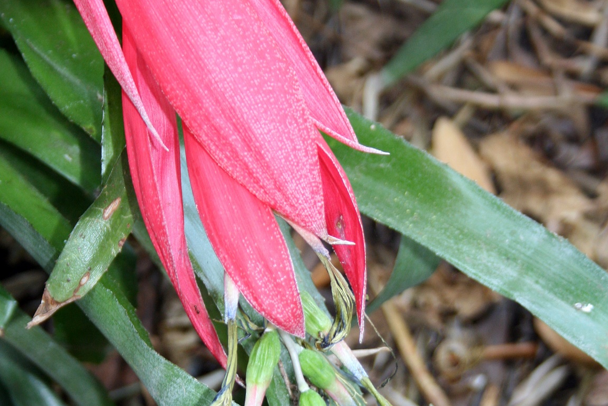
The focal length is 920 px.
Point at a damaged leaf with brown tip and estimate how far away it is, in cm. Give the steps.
Pixel: (89, 247)
Opposite edges: (37, 324), (122, 160)
Apparent size = sqrt((122 - 37)^2 + (324 - 160)^2) = 185 px
True size ≈ 3.6 cm
Distance from the camera = focal length * true size / apparent size = 920 * 3.6 / 185 = 17.9 cm
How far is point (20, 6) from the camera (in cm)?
22.1
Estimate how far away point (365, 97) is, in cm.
31.4
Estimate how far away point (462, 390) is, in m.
0.318
